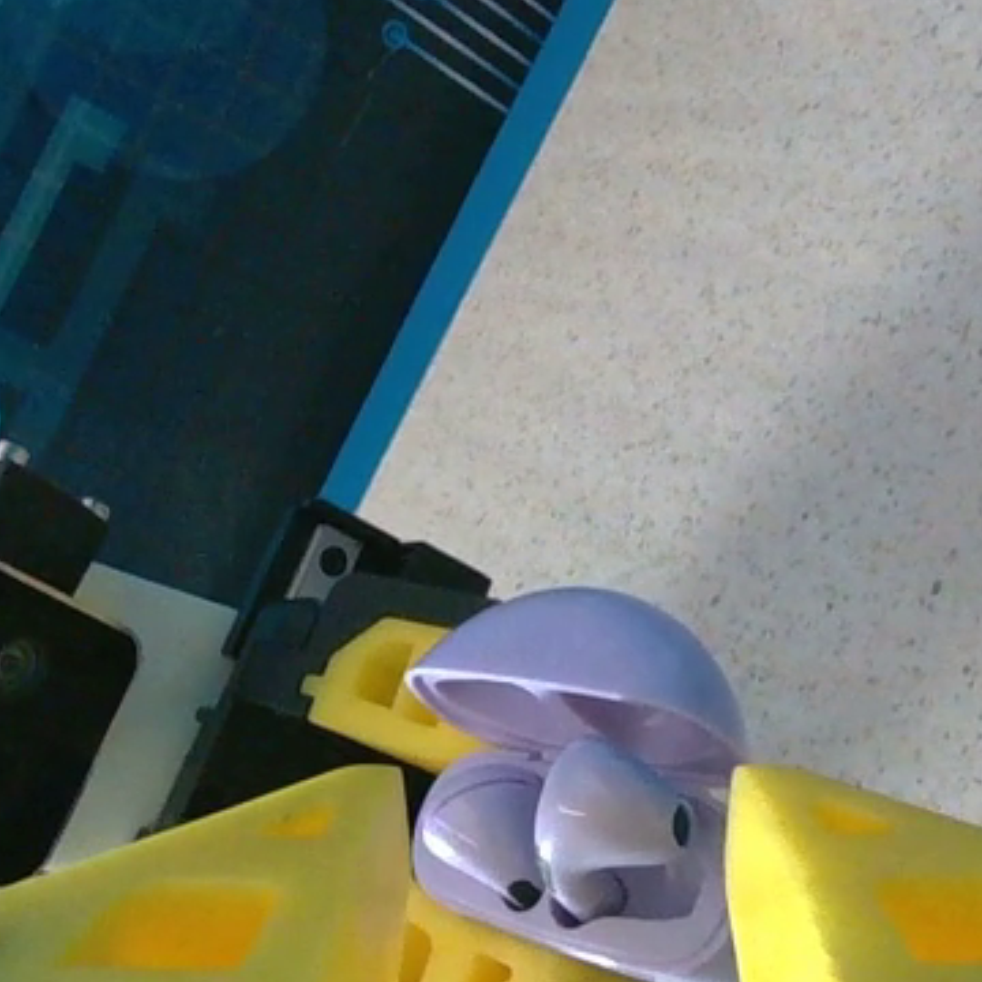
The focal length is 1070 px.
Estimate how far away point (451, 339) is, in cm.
66.8
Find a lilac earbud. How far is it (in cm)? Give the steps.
Position in the image: (609, 811)
Endpoints: (546, 879), (654, 771)
Size in the image = √((654 - 546)² + (879 - 771)²) = 153 px
True size ≈ 1.7 cm
Distance from the camera = focal length · true size / size in the image = 1070 · 1.7 / 153 = 11.9 cm
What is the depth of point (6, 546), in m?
0.16
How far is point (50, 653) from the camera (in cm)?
16.0
